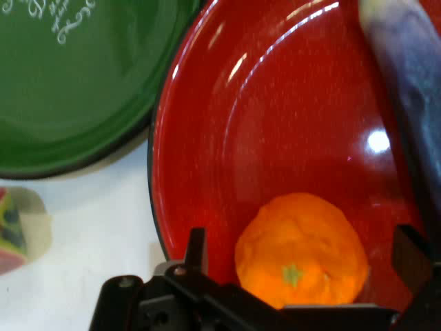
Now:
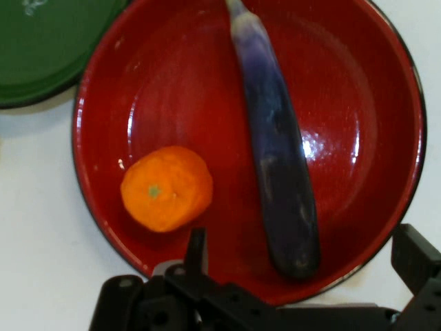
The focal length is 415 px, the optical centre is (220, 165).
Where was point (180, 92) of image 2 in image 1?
[288, 115]
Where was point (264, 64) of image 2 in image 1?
[430, 54]
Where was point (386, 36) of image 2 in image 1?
out of view
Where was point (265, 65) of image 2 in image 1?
[432, 55]
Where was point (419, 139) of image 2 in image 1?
out of view
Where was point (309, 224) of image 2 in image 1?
out of view
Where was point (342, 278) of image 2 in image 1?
out of view
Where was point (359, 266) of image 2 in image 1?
out of view
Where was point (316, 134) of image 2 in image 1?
out of view
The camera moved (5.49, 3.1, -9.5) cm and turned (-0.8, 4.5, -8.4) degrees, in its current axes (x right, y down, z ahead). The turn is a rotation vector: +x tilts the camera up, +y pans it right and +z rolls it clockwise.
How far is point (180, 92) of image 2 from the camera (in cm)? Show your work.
In image 1: (288, 115)
Lens distortion: small
With the camera's turn undone = (288, 115) rotated by (0.8, -4.5, 8.4) degrees = (262, 118)
Shift in x = 262 - 180 = 82 px
Pixels from centre = 262 - 220 = 42 px
Depth = (focal length * move right - pixels from centre * move ahead) / shift = (415 * 5.49 - 42 * (-9.5)) / 82 = (2278.35 - (-399)) / 82 = 2677.35 / 82 = 32.7 cm
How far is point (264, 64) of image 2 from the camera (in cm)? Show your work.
In image 1: (430, 54)
Lens distortion: small
With the camera's turn undone = (430, 54) rotated by (0.8, -4.5, 8.4) degrees = (405, 81)
Shift in x = 405 - 264 = 141 px
Pixels from centre = 405 - 220 = 185 px
Depth = (focal length * move right - pixels from centre * move ahead) / shift = (415 * 5.49 - 185 * (-9.5)) / 141 = (2278.35 - (-1757.5)) / 141 = 4035.85 / 141 = 28.6 cm
